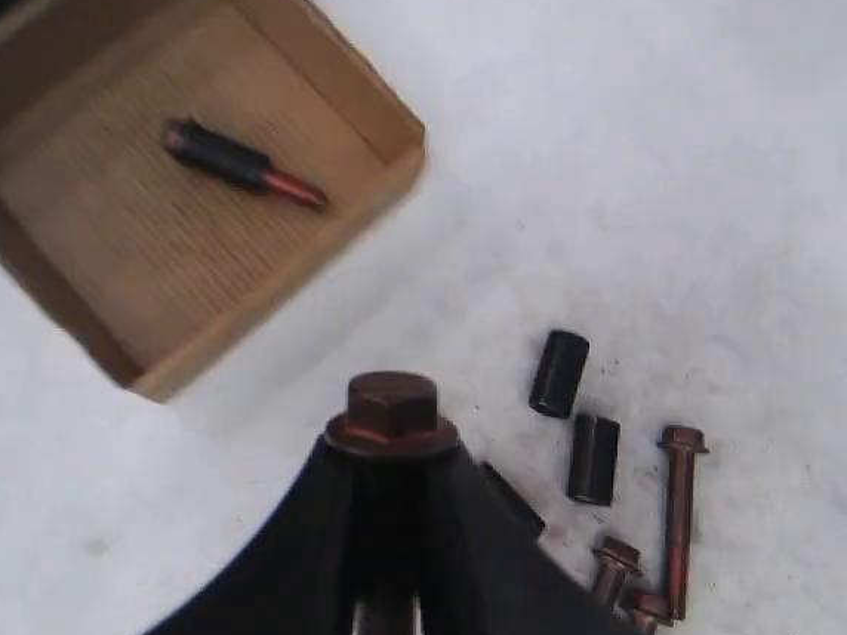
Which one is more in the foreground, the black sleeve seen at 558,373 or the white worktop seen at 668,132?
The black sleeve

